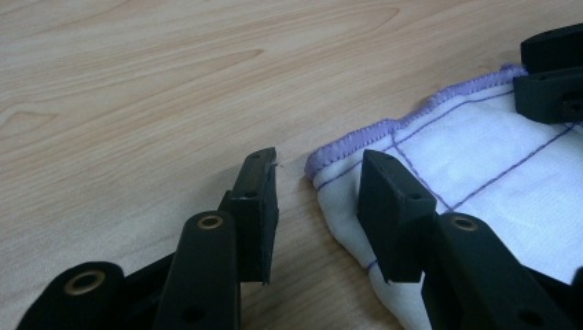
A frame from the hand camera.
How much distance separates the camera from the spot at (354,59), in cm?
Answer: 15.3
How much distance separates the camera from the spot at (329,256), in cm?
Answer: 10.2
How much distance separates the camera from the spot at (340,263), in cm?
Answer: 10.1
